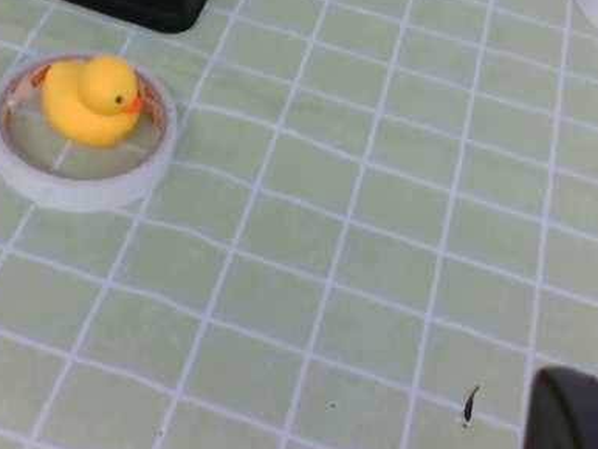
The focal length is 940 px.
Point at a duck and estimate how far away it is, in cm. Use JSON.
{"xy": [90, 98], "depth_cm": 44.5}
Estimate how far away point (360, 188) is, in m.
0.48
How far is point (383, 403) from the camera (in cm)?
40.4
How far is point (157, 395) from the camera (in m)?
0.39
